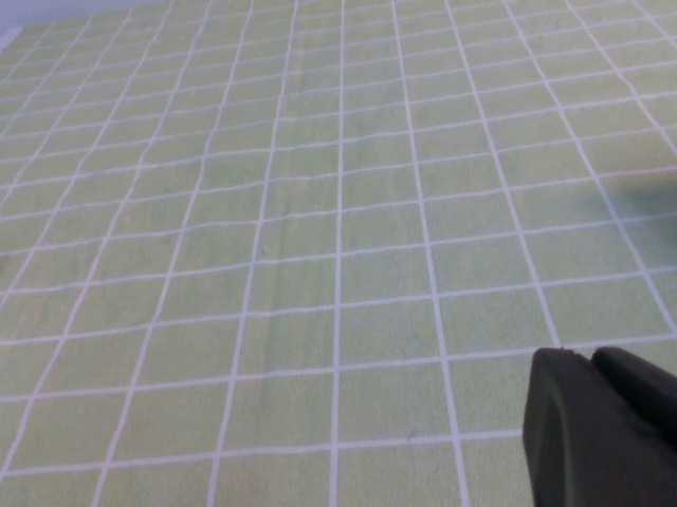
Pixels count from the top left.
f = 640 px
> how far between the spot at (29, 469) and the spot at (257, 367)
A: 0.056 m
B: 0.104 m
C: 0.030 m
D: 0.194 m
B
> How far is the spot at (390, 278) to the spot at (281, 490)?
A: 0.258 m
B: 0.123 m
B
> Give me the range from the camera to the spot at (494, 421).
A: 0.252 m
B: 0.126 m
A
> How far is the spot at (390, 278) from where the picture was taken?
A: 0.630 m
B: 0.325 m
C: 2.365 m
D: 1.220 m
B
